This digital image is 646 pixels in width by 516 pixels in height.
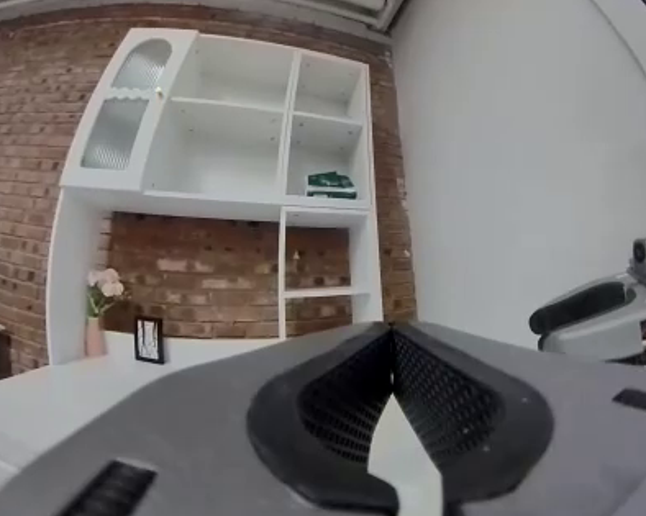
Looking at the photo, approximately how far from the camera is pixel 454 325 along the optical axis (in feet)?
2.94

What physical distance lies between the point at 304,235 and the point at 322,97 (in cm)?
68.2

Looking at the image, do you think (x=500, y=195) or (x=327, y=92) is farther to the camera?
(x=327, y=92)

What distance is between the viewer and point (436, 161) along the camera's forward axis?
92.8cm

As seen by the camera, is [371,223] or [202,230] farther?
[202,230]

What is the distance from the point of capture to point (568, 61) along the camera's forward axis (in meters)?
0.30

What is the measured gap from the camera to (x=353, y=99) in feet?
3.23

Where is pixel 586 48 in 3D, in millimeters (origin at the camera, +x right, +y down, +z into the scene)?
(637, -499, 239)

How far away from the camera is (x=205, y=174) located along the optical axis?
37.64 inches

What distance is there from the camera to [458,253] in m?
0.85

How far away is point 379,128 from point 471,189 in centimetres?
70.1

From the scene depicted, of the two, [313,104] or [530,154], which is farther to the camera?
[313,104]

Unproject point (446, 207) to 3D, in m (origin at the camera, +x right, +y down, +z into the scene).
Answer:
(0.492, -0.191, 0.892)

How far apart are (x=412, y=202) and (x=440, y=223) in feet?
0.80

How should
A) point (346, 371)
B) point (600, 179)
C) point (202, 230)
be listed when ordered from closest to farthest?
point (346, 371), point (600, 179), point (202, 230)

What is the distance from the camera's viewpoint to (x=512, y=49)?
1.493 ft

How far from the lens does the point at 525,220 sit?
1.816 ft

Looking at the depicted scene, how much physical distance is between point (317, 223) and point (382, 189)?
454 mm

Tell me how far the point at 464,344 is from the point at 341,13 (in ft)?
5.89

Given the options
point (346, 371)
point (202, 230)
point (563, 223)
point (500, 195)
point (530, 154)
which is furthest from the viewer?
point (202, 230)

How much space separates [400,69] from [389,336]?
1.62 m

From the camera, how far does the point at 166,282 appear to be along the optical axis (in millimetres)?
974

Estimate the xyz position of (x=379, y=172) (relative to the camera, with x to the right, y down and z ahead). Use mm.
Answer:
(278, -431, 1184)
